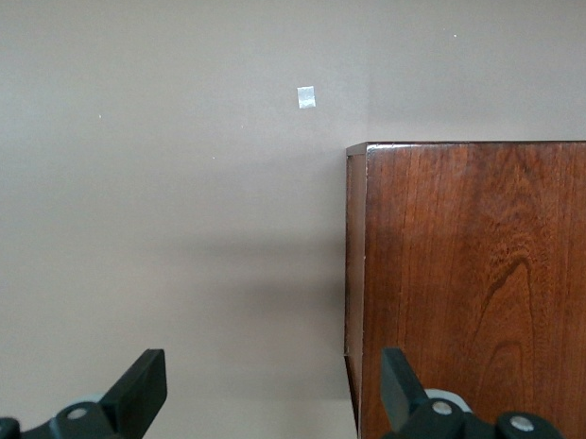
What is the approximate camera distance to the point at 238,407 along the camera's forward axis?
2.054 feet

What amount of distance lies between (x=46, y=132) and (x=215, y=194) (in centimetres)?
27.5

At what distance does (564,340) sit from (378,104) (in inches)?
14.65

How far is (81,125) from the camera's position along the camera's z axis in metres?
0.557

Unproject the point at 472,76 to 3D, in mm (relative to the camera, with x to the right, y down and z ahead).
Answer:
(259, -207, 526)

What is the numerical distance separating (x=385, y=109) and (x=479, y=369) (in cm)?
36.3

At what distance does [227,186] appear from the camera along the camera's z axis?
22.22 inches

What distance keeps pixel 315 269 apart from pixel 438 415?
47.8 centimetres

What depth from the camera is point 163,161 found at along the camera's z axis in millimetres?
562

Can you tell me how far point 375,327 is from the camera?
1.223 ft

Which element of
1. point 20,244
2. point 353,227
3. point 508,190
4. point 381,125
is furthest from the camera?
point 20,244

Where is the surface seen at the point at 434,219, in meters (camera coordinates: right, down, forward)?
(0.137, 0.000, 0.354)

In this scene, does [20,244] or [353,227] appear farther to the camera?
[20,244]

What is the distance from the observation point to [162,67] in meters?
0.539

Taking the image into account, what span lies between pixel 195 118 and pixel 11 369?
0.537m

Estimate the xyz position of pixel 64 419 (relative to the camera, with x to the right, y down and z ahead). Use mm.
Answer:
(-65, 57, 103)

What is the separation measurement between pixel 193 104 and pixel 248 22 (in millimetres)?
141

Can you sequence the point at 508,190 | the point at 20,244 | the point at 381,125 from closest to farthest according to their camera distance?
the point at 508,190 < the point at 381,125 < the point at 20,244

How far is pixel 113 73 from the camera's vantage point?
543mm

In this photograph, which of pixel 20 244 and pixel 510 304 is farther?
pixel 20 244

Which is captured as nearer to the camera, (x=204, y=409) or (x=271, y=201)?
(x=271, y=201)

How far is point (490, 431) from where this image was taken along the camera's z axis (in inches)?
3.93

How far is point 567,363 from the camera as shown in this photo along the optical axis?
37.3 centimetres
